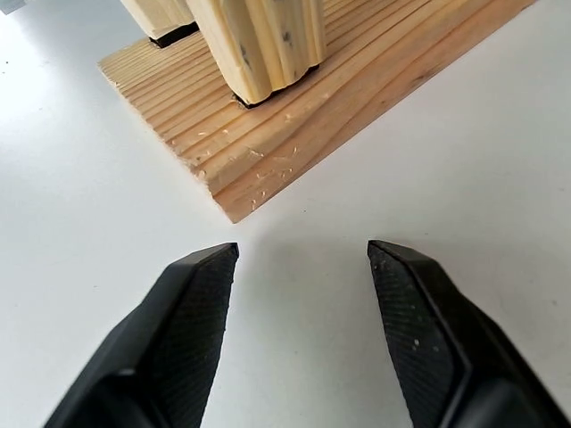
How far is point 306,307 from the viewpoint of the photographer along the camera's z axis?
97mm

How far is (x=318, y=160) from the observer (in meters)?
0.133

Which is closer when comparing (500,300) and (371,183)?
(500,300)

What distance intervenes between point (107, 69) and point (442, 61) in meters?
0.194

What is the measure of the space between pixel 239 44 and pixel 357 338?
107 mm

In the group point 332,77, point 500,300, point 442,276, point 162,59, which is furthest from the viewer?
point 162,59

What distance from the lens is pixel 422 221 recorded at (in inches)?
4.23

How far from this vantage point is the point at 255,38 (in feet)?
0.308

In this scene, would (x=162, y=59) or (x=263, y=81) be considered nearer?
(x=263, y=81)

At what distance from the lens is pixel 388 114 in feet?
0.470

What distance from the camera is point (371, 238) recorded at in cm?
10.8

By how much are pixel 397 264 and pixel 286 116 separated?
0.072 meters

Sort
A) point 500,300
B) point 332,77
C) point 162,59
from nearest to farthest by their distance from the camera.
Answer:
point 500,300 → point 332,77 → point 162,59

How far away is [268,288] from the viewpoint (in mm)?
103

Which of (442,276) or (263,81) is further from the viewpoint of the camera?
(263,81)

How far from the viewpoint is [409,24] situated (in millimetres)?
127

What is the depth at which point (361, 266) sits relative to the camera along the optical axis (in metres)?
0.102

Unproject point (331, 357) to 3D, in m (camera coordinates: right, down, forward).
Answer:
(0.012, 0.041, 0.088)

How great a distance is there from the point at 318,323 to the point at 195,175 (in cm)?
6.9

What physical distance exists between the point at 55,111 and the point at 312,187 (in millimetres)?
211

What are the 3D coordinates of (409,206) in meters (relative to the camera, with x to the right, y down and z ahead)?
(0.047, -0.010, 0.112)

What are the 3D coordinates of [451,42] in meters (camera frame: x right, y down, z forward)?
(0.083, -0.100, 0.143)
